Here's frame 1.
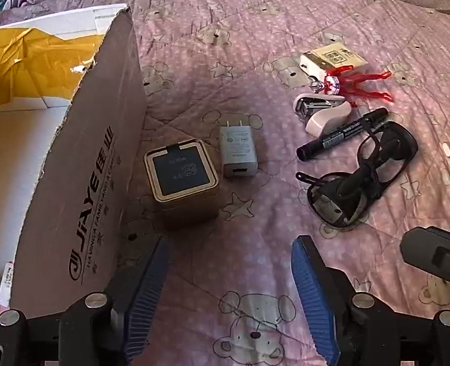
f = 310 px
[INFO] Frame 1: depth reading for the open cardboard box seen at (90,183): 18 cm
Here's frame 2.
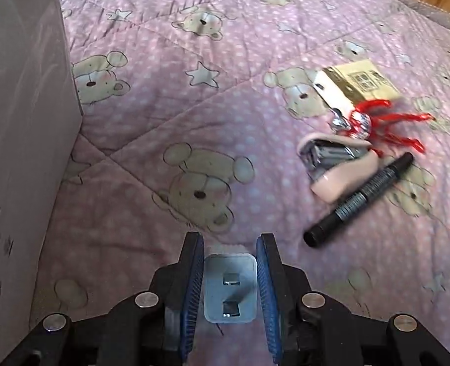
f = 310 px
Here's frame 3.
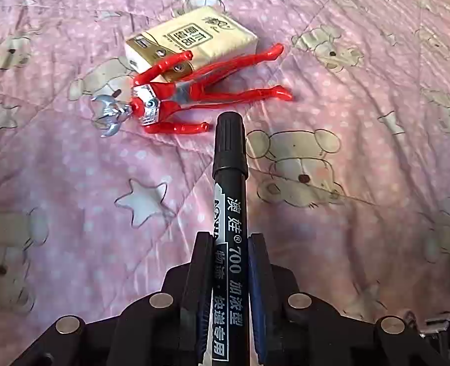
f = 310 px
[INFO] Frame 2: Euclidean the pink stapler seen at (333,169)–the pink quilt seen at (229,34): 17 cm
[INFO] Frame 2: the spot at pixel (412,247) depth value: 20 cm
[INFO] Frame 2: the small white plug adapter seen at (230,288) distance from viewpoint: 12 cm
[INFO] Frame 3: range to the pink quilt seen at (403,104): 21 cm
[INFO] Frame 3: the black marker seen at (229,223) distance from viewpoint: 12 cm
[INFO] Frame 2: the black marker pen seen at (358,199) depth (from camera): 20 cm
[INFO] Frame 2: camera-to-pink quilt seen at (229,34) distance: 28 cm
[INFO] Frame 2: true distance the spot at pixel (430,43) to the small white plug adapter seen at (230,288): 53 cm
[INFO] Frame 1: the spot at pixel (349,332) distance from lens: 7 cm
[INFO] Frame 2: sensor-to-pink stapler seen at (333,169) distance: 19 cm
